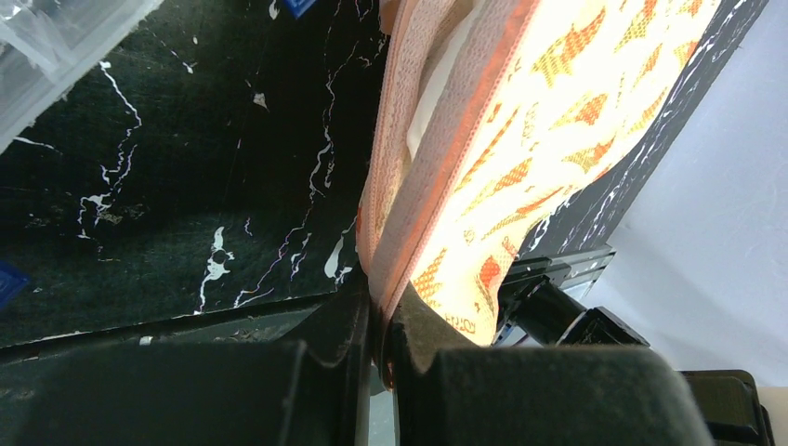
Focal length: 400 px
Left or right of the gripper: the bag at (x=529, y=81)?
right

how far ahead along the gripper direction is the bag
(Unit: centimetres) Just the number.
4.4

